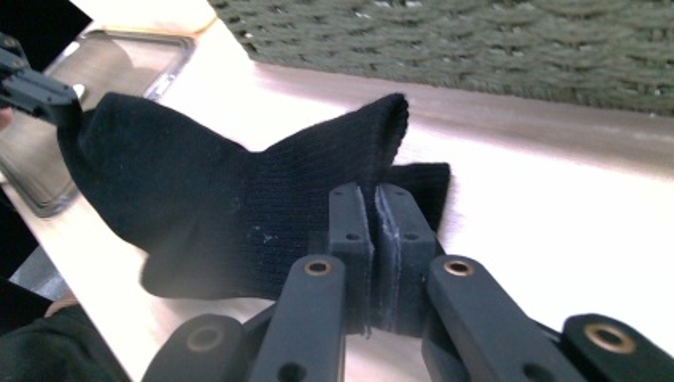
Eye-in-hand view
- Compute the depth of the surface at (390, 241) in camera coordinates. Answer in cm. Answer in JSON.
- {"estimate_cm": 7.9}
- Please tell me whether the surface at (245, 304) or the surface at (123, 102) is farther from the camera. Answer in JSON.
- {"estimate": "surface at (123, 102)"}
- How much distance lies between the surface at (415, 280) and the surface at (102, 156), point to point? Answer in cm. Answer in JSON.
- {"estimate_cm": 21.9}
